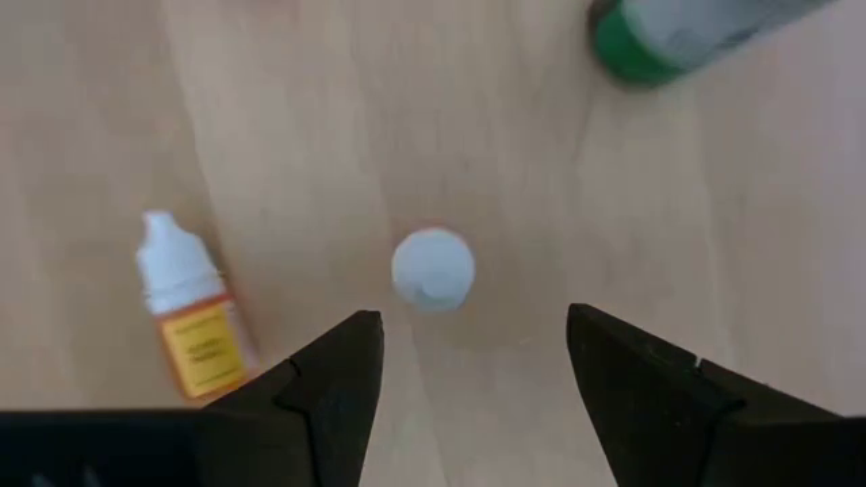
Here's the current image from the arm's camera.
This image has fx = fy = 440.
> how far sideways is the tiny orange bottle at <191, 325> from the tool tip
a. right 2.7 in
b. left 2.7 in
b. left 2.7 in
